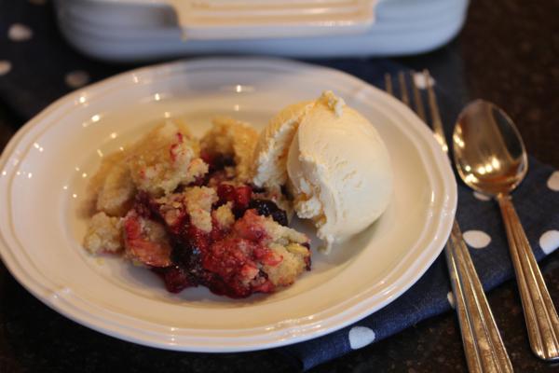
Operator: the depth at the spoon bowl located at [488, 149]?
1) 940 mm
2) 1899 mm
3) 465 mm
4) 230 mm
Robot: 3) 465 mm
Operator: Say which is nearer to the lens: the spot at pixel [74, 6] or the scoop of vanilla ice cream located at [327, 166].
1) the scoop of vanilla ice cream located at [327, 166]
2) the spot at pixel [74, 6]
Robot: 1) the scoop of vanilla ice cream located at [327, 166]
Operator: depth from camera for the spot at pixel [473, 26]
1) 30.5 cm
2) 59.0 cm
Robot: 2) 59.0 cm
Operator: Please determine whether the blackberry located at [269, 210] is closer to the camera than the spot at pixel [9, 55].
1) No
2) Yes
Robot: 2) Yes
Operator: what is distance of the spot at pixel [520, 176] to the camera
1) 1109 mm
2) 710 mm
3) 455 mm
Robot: 3) 455 mm
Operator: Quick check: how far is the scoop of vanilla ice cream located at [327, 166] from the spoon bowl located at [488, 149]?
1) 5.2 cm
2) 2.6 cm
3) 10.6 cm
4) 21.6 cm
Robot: 3) 10.6 cm
